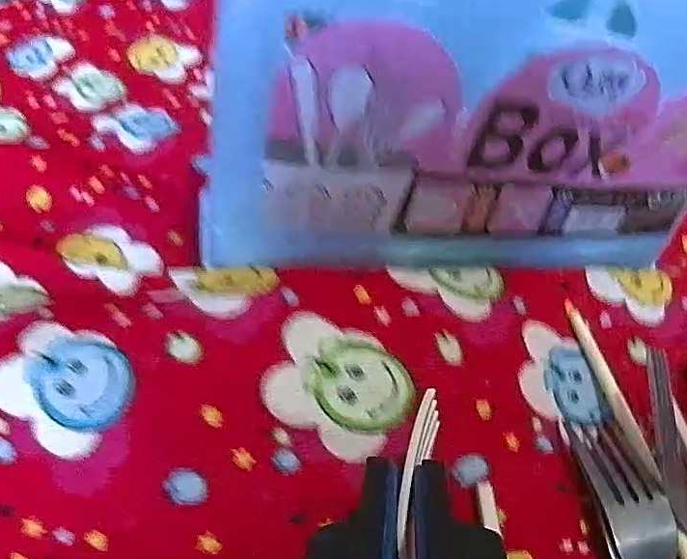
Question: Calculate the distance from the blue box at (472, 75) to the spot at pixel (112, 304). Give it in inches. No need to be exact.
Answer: Somewhere around 5 inches.

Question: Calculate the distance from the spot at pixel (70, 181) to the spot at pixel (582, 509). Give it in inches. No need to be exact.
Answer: Somewhere around 9 inches.

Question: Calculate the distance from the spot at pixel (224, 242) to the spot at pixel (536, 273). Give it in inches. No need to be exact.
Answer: Somewhere around 4 inches.

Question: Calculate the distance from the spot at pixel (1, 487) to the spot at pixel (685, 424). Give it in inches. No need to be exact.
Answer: Somewhere around 8 inches.

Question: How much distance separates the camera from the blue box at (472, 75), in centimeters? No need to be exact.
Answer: It's roughly 15 centimeters from the lens.

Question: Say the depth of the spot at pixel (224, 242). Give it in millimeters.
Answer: Roughly 189 millimeters from the viewpoint.

